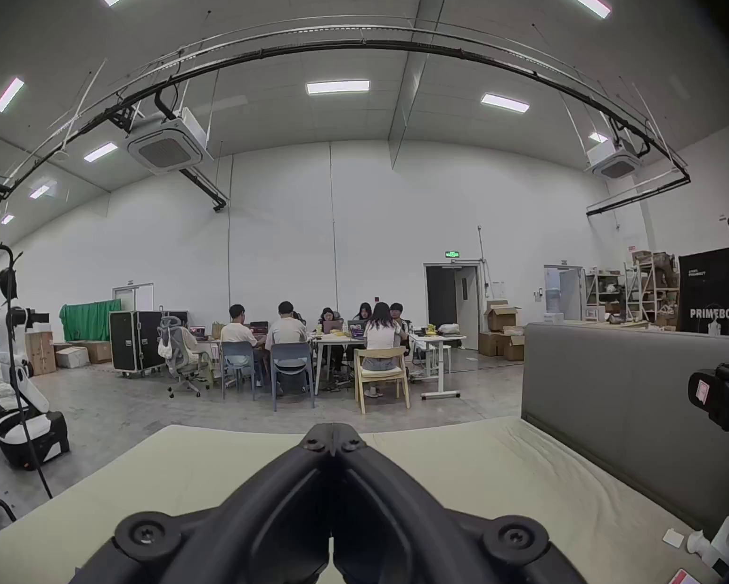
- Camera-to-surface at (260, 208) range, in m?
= 6.08
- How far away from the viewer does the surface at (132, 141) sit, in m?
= 2.12
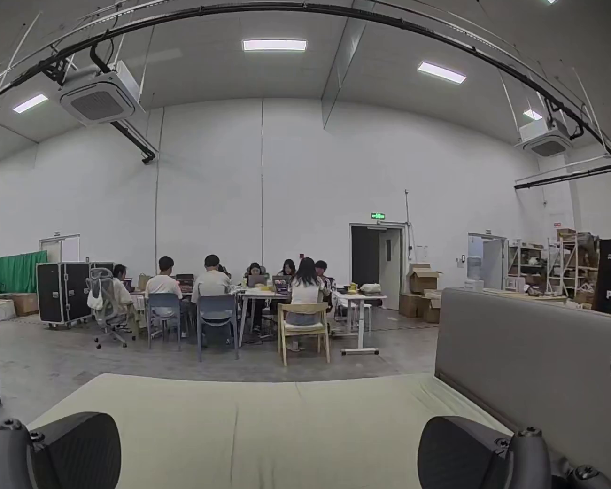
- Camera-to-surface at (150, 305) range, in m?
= 3.11
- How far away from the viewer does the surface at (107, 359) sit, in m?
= 2.46
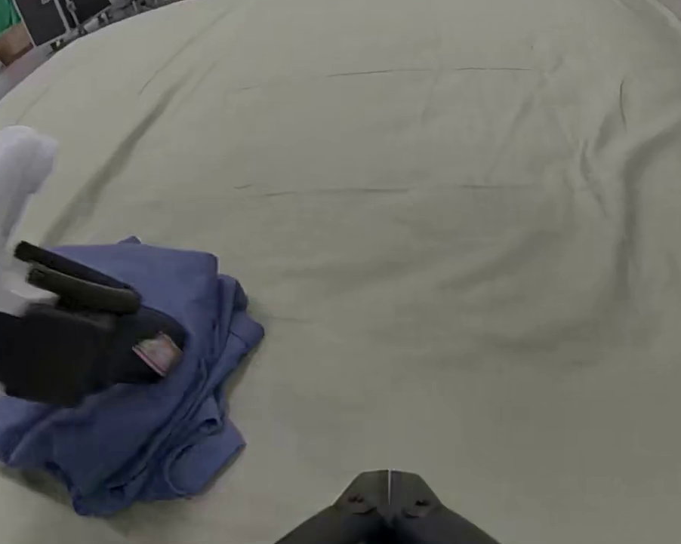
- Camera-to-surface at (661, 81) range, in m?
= 0.40
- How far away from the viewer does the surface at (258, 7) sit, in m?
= 0.82
